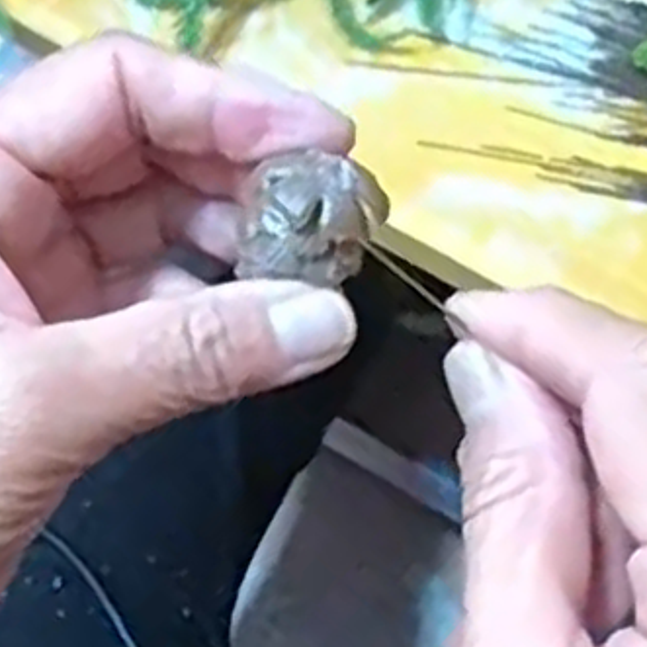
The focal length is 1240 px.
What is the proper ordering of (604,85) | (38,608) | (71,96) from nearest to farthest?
(71,96), (38,608), (604,85)

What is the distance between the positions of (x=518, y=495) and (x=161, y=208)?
95 millimetres

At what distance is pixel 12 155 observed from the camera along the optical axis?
0.686ft

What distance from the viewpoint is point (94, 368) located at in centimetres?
19.5

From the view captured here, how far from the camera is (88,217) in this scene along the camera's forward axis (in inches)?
9.54

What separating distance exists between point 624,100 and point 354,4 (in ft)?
0.38

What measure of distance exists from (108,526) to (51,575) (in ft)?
0.16

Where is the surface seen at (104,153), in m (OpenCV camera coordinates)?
(-0.039, -0.030, 0.221)

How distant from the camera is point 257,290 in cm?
21.3

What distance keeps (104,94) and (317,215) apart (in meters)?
0.04

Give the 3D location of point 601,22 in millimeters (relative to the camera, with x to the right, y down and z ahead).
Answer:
(117, -127, 522)

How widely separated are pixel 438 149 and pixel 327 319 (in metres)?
0.27

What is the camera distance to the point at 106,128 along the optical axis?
0.22m

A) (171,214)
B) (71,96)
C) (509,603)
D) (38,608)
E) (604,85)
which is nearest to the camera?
(509,603)

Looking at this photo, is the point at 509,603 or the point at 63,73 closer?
the point at 509,603

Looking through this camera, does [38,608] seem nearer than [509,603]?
No

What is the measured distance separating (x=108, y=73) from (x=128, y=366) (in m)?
0.05

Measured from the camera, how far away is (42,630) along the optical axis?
1.476 ft

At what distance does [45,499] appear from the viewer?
19.8 cm

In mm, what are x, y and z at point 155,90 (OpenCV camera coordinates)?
(-29, -40, 214)

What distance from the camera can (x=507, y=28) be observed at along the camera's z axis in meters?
0.52

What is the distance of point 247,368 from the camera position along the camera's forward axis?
0.21 m
